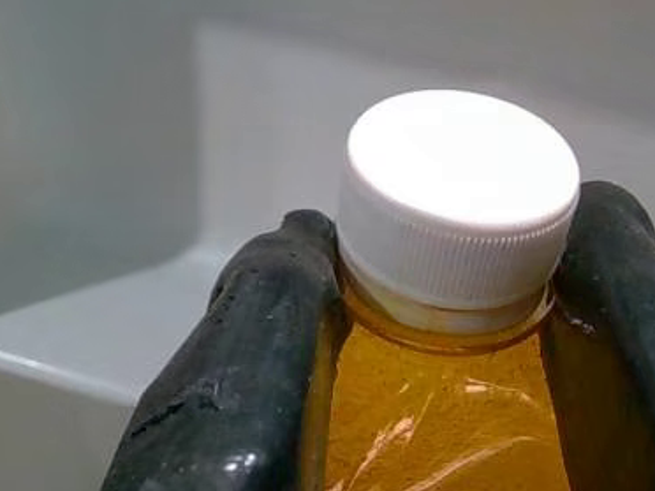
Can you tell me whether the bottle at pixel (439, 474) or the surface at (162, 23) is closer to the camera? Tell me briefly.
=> Should be the bottle at pixel (439, 474).
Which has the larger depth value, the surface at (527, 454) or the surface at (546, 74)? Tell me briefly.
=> The surface at (546, 74), it's more distant.
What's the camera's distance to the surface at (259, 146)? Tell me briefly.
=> 23.2 cm or so.
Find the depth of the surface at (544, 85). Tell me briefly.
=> Close to 18.7 cm.
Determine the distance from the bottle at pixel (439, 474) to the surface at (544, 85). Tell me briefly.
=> It's about 12.3 cm.
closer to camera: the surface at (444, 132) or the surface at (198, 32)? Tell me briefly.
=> It looks like the surface at (444, 132) is nearer.
